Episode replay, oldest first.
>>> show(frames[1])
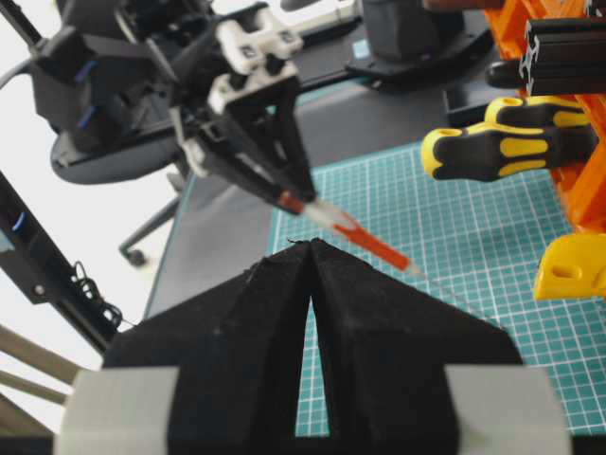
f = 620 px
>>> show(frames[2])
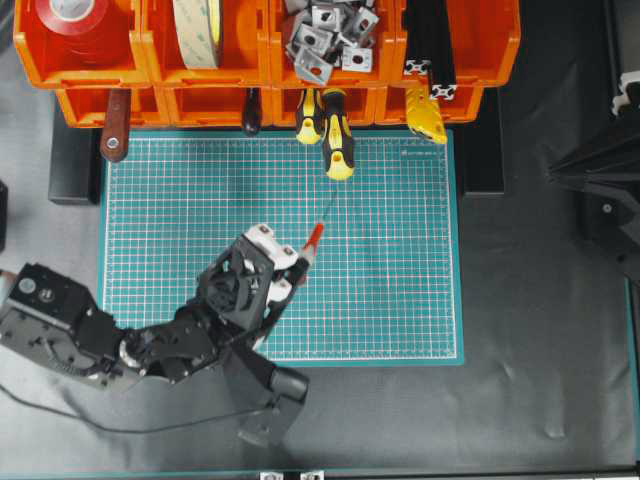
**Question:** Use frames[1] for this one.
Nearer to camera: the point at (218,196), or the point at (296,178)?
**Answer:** The point at (296,178).

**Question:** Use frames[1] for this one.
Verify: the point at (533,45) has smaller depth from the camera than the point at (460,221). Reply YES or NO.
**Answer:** YES.

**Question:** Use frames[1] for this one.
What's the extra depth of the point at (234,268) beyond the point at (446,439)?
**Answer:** Roughly 20.9 inches.

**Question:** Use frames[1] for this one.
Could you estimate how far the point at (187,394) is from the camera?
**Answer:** Roughly 2.6 inches.

